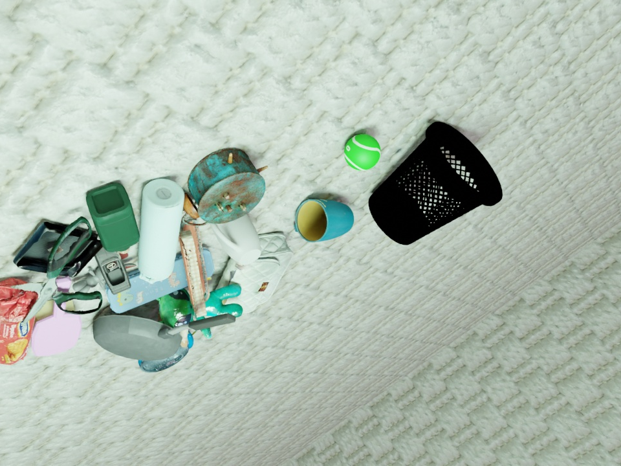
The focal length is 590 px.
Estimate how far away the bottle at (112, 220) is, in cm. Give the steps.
Edges: (101, 185), (125, 250)
True span parallel to the image plane ≈ 10.7 cm
Span in the image = √((125 − 101)² + (250 − 185)²) = 69 px
Depth = focal length × true span ÷ span in the image = 590 × 10.7 ÷ 69 = 91.5 cm
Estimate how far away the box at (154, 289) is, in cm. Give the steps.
Edges: (108, 300), (211, 258)
True span parallel to the image plane ≈ 20.8 cm
Span in the image = √((211 − 108)² + (300 − 258)²) = 111 px
Depth = focal length × true span ÷ span in the image = 590 × 20.8 ÷ 111 = 110.6 cm
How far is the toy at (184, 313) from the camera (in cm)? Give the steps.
Edges: (160, 318), (242, 308)
True span parallel to the image plane ≈ 16.2 cm
Span in the image = √((242 − 160)² + (318 − 308)²) = 83 px
Depth = focal length × true span ÷ span in the image = 590 × 16.2 ÷ 83 = 115.2 cm
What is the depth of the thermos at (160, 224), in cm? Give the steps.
Edges: (164, 178), (156, 282)
True span parallel to the image plane ≈ 17.2 cm
Span in the image = √((164 − 156)² + (282 − 178)²) = 104 px
Depth = focal length × true span ÷ span in the image = 590 × 17.2 ÷ 104 = 97.6 cm
